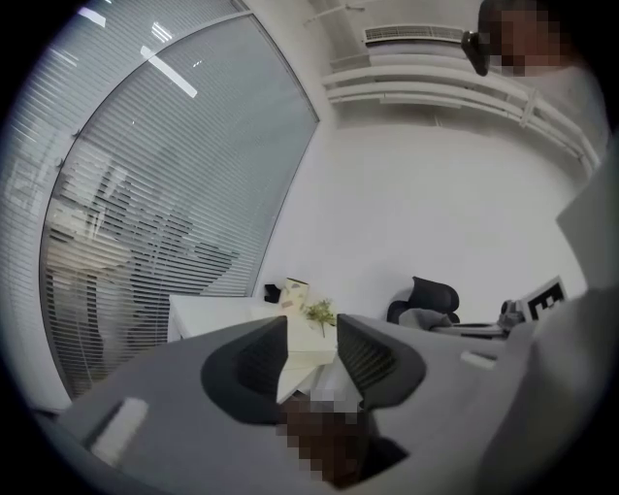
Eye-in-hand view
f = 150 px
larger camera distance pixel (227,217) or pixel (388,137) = Pixel (388,137).
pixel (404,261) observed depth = 79.4 centimeters.
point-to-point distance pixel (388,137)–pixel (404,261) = 111.9 centimeters.
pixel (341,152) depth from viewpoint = 121.3 centimeters.
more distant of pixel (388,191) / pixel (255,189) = Pixel (388,191).
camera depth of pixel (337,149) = 124.3 centimeters.
